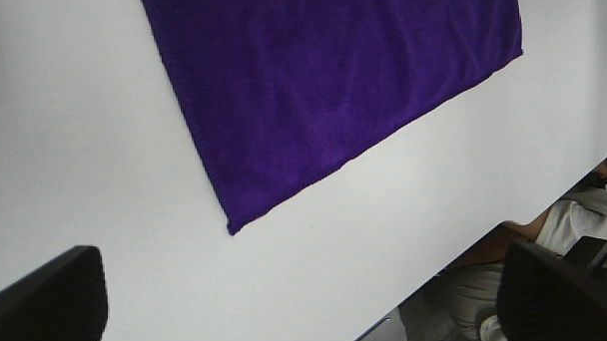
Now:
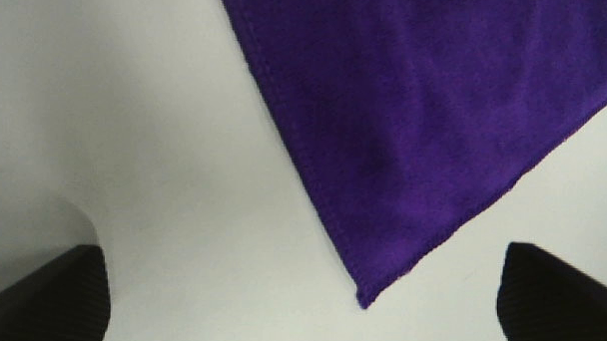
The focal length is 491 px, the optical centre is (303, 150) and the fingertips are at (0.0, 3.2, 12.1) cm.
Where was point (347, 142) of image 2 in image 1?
[223, 116]
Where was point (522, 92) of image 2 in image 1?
[346, 103]
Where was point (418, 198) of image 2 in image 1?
[272, 163]
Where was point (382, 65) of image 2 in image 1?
[249, 70]
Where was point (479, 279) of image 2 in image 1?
[319, 229]
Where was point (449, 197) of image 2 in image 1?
[294, 166]
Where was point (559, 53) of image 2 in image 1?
[372, 82]
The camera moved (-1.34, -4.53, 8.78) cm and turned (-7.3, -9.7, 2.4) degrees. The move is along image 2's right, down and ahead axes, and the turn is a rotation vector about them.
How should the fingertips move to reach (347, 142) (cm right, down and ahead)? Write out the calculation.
Match in image 1: (223, 116)
Lens distortion: small
Without the rotation = (223, 116) rotated by (7.3, 9.7, -2.4) degrees = (304, 55)
Shift in y = 55 − 142 = -87 px
Pixels from centre = 55 − 150 = -95 px
Depth = (focal length × move down − pixels from centre × move ahead) ÷ shift = (491 × (-4.53) − (-95) × 8.78) ÷ (-87) = (-2224.23 − (-834.1)) ÷ (-87) = -1390.13 ÷ (-87) = 16.0 cm
Right of the camera = (x − centre x) × depth ÷ focal length = (347 − 303) × 16.0 ÷ 491 = 1.4 cm
Down from the camera = (y − centre y) × depth ÷ focal length = (142 − 150) × 16.0 ÷ 491 = -0.3 cm
Offset = (right, down, depth) − fingertips = (1.4, -0.3, 16.0) − (0.0, 3.2, 12.1) = (1.4, -3.5, 3.9) cm
Between the fingers? no
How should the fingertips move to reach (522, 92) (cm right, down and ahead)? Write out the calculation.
Match in image 1: (346, 103)
Lens distortion: small
Without the rotation = (346, 103) rotated by (7.3, 9.7, -2.4) degrees = (430, 33)
Shift in x = 430 − 522 = -92 px
Pixels from centre = 430 − 303 = 127 px
Depth = (focal length × move right − pixels from centre × move ahead) ÷ shift = (491 × (-1.34) − 127 × 8.78) ÷ (-92) = (-657.94 − 1115.06) ÷ (-92) = -1773 ÷ (-92) = 19.3 cm
Right of the camera = (x − centre x) × depth ÷ focal length = (522 − 303) × 19.3 ÷ 491 = 8.6 cm
Down from the camera = (y − centre y) × depth ÷ focal length = (92 − 150) × 19.3 ÷ 491 = -2.3 cm
Offset = (right, down, depth) − fingertips = (8.6, -2.3, 19.3) − (0.0, 3.2, 12.1) = (8.6, -5.5, 7.2) cm
Between the fingers? no
